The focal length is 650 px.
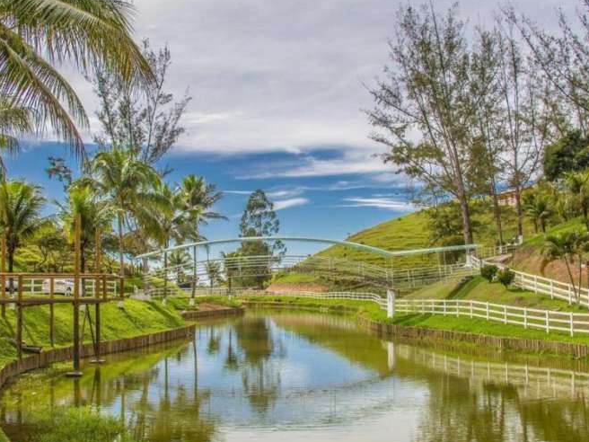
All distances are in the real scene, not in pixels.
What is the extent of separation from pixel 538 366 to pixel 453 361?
9.90ft

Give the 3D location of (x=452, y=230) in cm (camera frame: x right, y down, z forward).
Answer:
(1319, 80, 5484)

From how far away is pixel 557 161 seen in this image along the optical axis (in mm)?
51550

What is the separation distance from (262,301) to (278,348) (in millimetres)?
40728

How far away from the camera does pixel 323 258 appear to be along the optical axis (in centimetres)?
3619

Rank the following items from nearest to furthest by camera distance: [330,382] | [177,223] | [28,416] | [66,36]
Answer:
[66,36], [28,416], [330,382], [177,223]

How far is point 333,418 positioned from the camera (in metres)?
14.4

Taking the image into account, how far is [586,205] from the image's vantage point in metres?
31.3

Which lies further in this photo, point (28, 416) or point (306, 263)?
point (306, 263)

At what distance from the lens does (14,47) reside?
11606 millimetres

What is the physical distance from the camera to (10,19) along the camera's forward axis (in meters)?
12.2

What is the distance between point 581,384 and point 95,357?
52.8 ft

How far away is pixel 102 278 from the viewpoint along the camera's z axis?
72.8ft

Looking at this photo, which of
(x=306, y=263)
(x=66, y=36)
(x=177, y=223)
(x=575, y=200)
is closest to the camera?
(x=66, y=36)

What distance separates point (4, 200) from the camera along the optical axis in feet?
85.7

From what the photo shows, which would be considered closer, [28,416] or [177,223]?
[28,416]

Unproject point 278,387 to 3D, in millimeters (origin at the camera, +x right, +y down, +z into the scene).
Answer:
(-464, 4897, 18953)

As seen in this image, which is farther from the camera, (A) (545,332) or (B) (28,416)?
(A) (545,332)

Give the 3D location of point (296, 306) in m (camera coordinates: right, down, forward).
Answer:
(0.21, 8.55, 64.49)

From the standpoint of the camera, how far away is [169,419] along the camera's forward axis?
13910 millimetres

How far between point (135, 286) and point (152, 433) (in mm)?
34088

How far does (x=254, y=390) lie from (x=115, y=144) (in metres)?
29.0

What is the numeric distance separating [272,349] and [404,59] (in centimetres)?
1953
